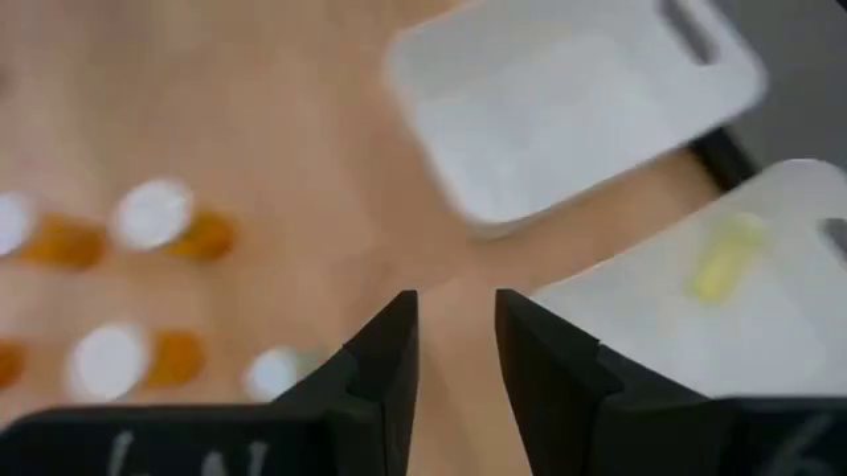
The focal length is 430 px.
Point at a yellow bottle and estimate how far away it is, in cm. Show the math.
Position in the image: (721, 266)
Edges: (700, 299), (754, 216)
Size in pixels = sqrt((754 - 700)**2 + (299 - 216)**2) = 99 px
True size ~ 6.5 cm
Distance from the camera = focal length * true size / size in pixels = 430 * 6.5 / 99 = 28.2 cm
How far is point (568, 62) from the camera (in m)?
0.35
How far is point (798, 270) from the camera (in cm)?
28.8
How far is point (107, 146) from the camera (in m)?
0.38
